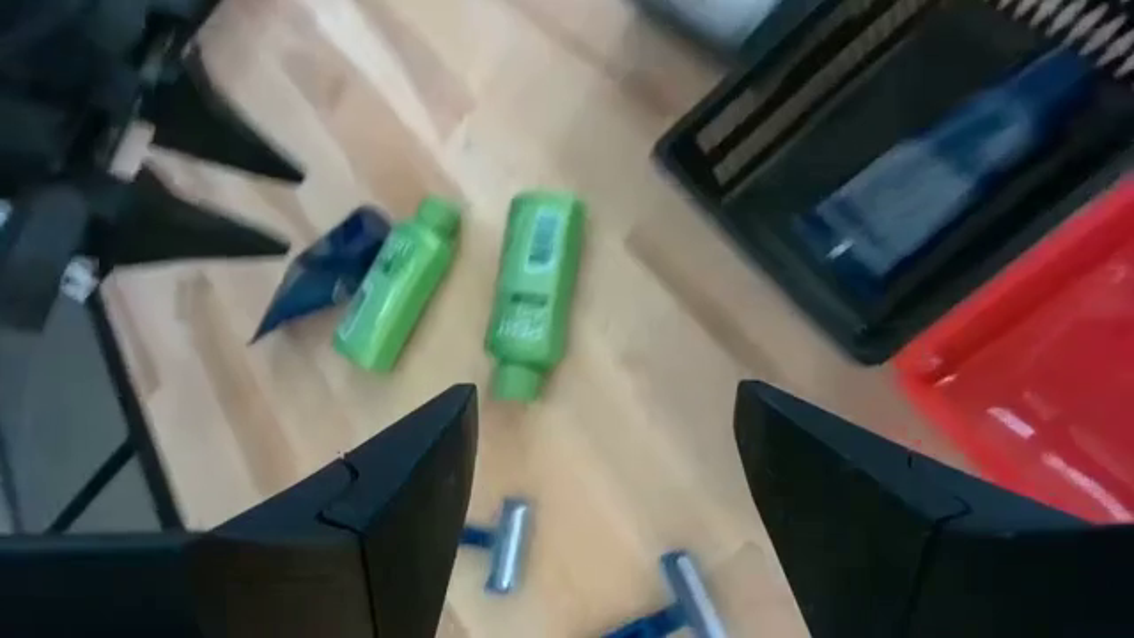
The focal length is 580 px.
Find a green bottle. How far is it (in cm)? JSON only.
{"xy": [415, 256], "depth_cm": 29.5}
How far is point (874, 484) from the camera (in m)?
0.070
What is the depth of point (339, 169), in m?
0.370
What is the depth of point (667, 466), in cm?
25.0
